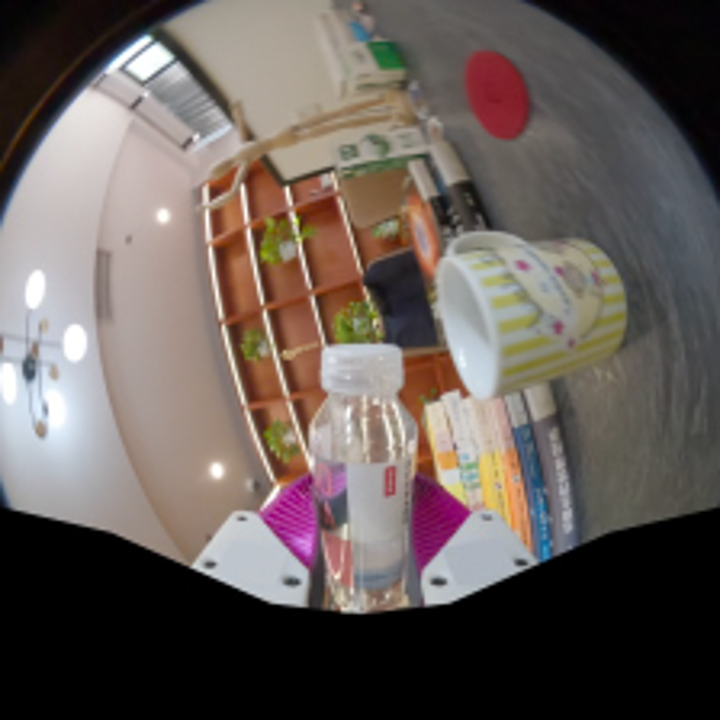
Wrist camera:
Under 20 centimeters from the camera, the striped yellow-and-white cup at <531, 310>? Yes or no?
yes
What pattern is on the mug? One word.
Striped
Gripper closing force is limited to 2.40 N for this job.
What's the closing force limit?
2.40 N
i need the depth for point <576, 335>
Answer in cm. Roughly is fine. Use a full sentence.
From the viewpoint of this photo, point <576, 335> is 10 centimeters away.
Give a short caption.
Gripper holding a bottle near a tabletop
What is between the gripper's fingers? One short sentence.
A clear bottle is between the gripper's fingers.
